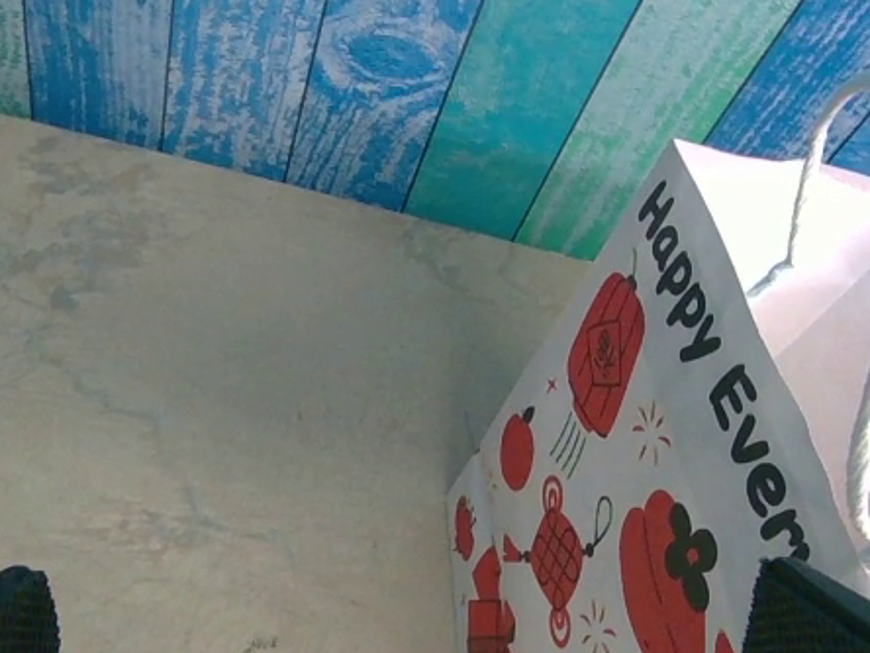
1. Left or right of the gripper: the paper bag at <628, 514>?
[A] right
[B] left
A
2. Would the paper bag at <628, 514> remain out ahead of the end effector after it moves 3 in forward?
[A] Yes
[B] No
A
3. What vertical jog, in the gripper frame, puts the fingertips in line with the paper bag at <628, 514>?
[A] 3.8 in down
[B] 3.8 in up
A
